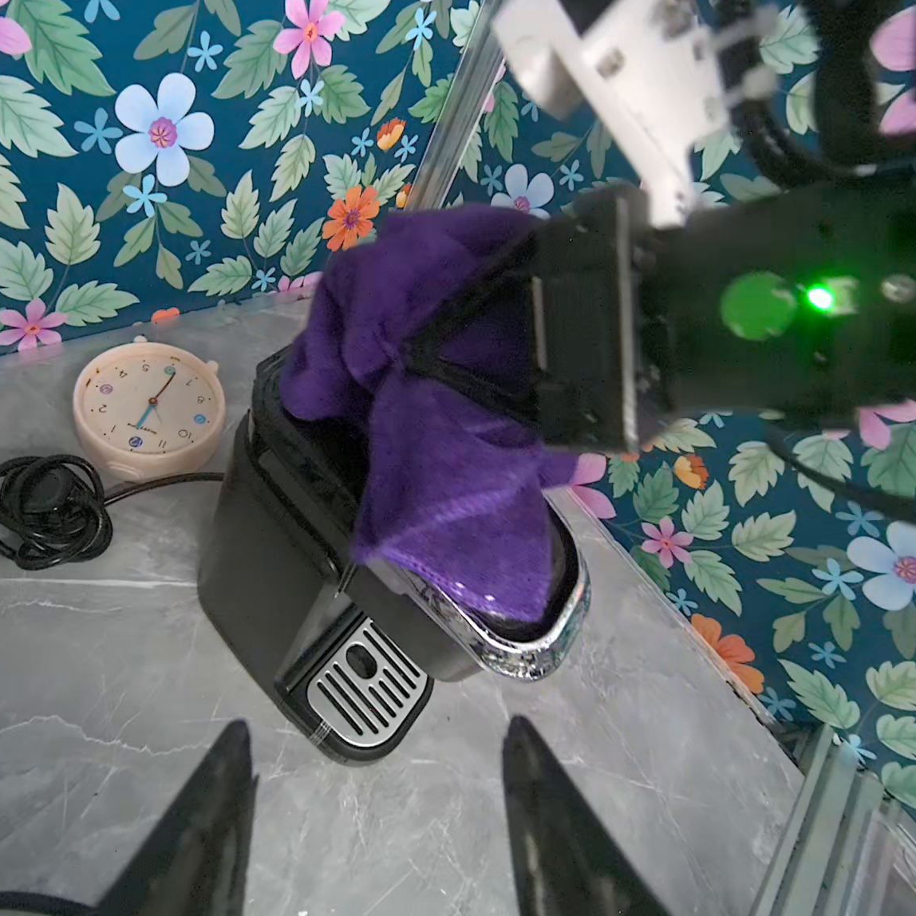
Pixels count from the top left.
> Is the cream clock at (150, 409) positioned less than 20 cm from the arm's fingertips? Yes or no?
no
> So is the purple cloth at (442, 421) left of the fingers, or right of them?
right
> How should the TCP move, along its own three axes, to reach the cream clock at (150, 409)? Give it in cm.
21.0 cm to the left, 10.3 cm down, 37.3 cm forward
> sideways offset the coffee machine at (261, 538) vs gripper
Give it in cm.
7.3 cm to the left
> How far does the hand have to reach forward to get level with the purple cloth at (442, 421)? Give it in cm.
approximately 10.6 cm
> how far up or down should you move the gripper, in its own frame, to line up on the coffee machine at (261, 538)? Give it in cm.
9.9 cm down
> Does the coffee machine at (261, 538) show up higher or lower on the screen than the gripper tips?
higher
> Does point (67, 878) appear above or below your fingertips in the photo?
below
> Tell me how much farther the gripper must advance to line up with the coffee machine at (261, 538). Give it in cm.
approximately 18.9 cm
